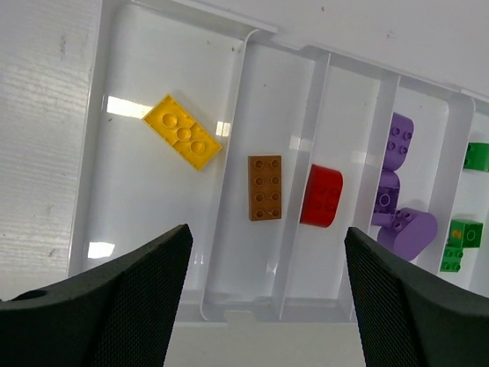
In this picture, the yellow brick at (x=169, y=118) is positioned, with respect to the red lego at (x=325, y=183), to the left.
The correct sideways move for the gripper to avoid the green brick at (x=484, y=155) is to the left.
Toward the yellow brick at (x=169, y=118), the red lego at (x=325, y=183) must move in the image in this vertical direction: up.
